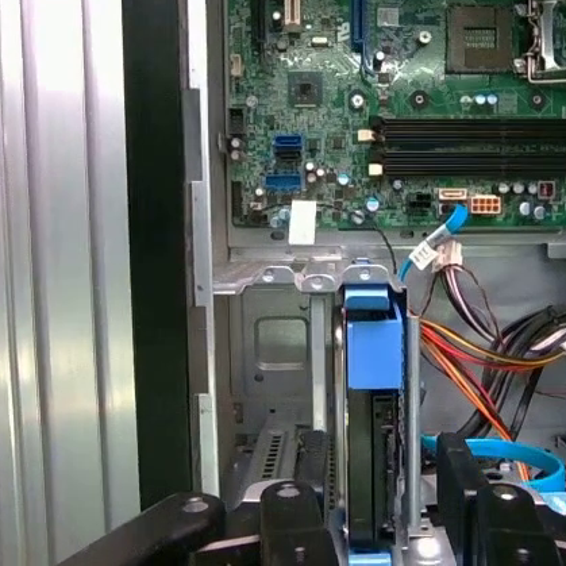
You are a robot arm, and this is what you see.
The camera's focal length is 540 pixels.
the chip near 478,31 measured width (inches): 1.6
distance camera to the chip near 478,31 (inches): 13.3
